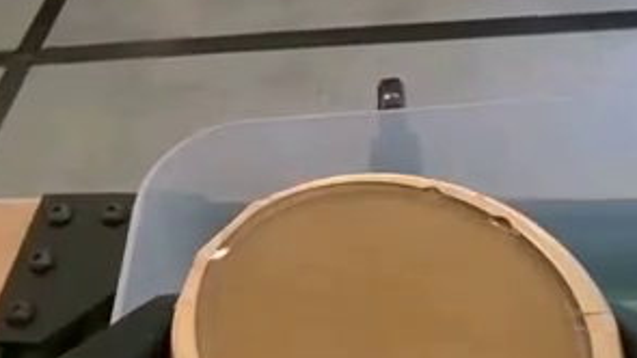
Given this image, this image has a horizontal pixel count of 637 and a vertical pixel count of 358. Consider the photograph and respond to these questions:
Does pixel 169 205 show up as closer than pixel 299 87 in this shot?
Yes

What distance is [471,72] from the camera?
1.646m

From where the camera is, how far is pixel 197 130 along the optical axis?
5.412 ft

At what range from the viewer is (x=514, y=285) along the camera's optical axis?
0.099m

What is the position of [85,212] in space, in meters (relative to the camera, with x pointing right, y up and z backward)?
(-0.088, -0.013, -0.261)

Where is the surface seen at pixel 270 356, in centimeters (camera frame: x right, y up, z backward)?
(-0.6, -2.4, -9.3)

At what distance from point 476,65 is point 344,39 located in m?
0.347

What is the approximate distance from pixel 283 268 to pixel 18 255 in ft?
0.601

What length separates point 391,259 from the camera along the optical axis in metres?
0.104

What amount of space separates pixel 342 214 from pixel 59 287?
6.35 inches

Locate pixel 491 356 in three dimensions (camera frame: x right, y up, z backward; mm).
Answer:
(23, -24, -93)

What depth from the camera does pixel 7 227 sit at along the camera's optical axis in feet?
0.898

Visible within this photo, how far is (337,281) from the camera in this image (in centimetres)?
10.1

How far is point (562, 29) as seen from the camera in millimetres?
1703

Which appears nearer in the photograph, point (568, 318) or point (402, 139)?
point (568, 318)

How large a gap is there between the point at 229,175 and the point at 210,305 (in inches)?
4.20

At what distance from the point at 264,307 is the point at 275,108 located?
5.158 feet

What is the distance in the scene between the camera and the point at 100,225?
10.02 inches

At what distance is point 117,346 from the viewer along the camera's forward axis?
8.4cm

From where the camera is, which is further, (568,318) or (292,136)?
(292,136)

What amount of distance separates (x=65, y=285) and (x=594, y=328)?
19.0cm

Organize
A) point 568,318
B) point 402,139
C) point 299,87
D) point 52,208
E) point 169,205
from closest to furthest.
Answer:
point 568,318
point 169,205
point 402,139
point 52,208
point 299,87

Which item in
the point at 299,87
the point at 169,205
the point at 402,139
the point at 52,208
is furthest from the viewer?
the point at 299,87
